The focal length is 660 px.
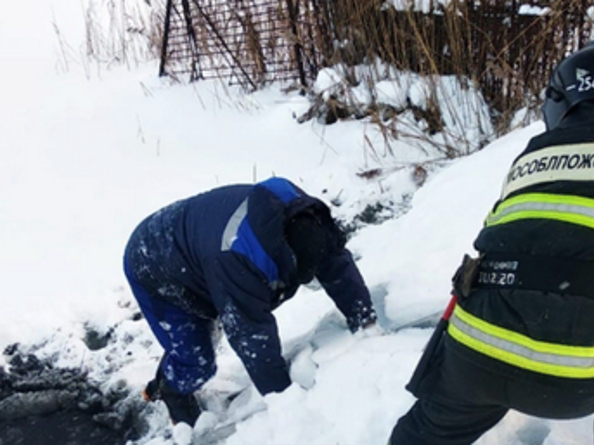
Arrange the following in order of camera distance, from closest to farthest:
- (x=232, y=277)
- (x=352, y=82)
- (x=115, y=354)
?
1. (x=232, y=277)
2. (x=115, y=354)
3. (x=352, y=82)

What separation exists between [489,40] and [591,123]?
3.33 m

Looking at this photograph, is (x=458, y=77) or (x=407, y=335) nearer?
(x=407, y=335)

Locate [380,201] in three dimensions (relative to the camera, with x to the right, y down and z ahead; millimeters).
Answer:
(532, -133, 4192)

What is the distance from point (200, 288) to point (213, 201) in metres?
0.33

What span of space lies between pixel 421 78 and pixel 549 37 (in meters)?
0.92

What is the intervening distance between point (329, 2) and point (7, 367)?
3.59 metres

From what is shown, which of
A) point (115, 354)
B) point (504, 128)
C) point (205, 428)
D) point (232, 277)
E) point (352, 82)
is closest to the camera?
point (232, 277)

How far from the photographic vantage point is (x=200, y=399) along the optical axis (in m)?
2.72

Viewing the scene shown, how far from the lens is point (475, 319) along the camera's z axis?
1444 mm

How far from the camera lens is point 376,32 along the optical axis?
5005 mm

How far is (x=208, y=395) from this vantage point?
2741 millimetres

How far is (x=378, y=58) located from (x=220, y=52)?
179 cm

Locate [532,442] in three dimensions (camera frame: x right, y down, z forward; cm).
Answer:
(68, 63, 187)

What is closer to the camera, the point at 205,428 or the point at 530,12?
the point at 205,428

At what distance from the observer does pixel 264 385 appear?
229 cm

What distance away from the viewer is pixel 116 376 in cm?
299

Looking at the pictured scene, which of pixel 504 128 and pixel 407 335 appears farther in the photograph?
pixel 504 128

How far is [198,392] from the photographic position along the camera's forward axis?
2744mm

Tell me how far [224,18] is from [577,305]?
18.0ft

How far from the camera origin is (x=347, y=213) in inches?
163

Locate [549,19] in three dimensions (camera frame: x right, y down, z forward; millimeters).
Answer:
(1687, -1353, 4311)

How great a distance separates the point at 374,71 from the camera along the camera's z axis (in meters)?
5.13
